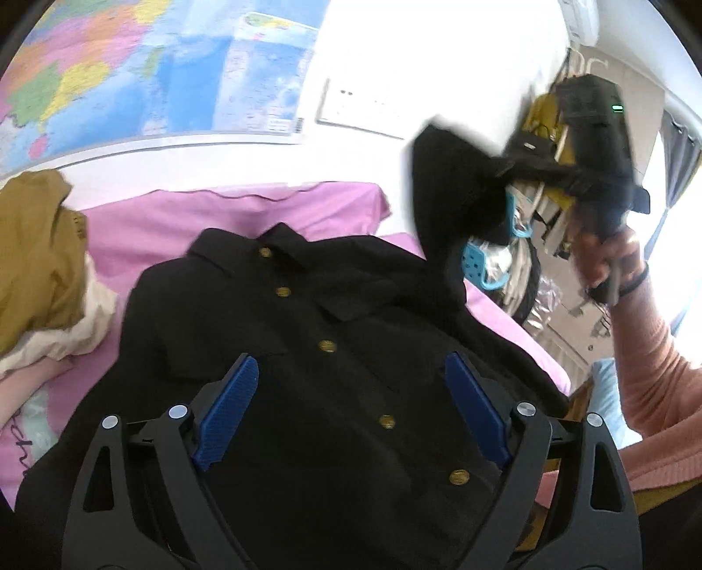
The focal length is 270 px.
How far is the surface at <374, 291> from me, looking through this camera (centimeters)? 33.5
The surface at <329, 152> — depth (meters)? 0.472
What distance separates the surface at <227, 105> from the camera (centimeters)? 29.7
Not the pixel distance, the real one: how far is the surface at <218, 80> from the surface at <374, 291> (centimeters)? 36.5
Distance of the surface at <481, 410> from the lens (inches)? 2.9
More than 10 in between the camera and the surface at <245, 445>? No
